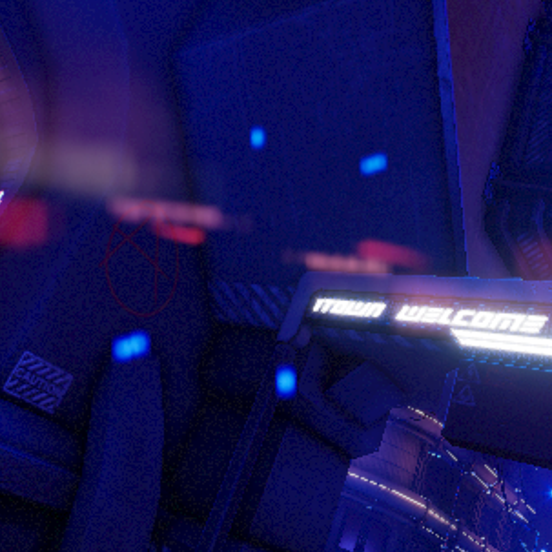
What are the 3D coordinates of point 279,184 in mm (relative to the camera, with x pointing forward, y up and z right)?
(9156, 1463, 54)

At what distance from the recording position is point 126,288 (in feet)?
31.3

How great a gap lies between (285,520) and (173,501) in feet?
6.30

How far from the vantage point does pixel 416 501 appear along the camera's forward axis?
33.7 meters

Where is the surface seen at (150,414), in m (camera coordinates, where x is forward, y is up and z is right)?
(9.04, -2.09, -1.93)

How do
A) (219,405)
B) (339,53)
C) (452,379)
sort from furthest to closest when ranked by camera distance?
(219,405) → (339,53) → (452,379)

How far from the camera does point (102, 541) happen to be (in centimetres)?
762

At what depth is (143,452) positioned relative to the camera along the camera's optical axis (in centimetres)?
855

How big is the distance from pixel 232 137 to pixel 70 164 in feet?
10.3

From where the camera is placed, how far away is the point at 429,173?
7507 millimetres

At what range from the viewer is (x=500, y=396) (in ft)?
17.3

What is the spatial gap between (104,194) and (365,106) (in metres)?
4.30

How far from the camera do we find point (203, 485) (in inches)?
388

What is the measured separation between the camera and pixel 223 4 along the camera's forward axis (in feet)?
32.5

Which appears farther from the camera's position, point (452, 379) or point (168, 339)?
point (168, 339)

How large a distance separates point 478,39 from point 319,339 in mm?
5056

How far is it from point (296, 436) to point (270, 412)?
10.0 feet

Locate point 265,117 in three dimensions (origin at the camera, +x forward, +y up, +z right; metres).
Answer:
(9.00, 2.50, -0.17)

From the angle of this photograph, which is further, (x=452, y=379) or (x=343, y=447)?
(x=343, y=447)

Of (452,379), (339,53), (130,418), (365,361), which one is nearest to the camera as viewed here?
(452,379)

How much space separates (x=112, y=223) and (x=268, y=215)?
252 cm

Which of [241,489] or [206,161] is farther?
[206,161]

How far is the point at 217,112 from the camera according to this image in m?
9.62
